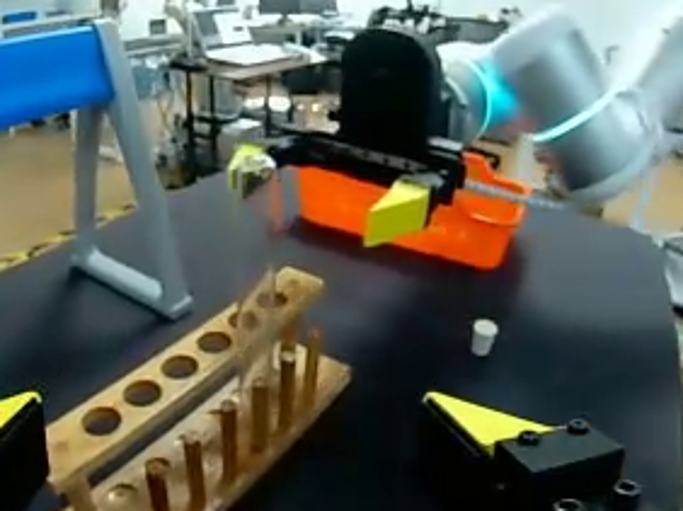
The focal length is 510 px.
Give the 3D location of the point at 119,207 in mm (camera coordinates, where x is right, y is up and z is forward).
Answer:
(-1143, 245, 2489)

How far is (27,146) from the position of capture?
333.0 centimetres

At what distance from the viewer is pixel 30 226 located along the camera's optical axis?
2228 millimetres

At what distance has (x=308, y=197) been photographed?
2.133ft

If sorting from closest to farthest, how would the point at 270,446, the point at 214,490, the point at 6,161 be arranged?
the point at 214,490
the point at 270,446
the point at 6,161

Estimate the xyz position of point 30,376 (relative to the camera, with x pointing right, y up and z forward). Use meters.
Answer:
(-0.252, -0.107, 0.364)

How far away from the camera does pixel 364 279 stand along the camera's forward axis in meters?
0.555

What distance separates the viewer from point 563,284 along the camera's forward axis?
22.51 inches

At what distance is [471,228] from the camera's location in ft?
1.852

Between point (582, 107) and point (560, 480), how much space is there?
1.316 ft

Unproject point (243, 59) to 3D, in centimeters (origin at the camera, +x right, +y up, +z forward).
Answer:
(-42.1, 88.5, 217.3)

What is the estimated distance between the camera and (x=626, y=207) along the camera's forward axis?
2906mm

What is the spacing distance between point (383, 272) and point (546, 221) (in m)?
0.311

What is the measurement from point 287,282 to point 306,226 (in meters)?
0.284

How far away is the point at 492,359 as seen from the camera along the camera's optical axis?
447mm

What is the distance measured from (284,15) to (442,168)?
5.995m

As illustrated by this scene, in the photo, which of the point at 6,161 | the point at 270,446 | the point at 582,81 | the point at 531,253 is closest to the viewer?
the point at 270,446

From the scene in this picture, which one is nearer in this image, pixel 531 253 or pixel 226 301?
pixel 226 301

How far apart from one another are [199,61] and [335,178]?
1.787m

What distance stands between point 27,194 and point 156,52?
1.256m

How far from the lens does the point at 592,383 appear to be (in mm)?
420

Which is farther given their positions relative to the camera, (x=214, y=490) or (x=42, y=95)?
(x=42, y=95)

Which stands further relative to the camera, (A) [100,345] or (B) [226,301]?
(B) [226,301]
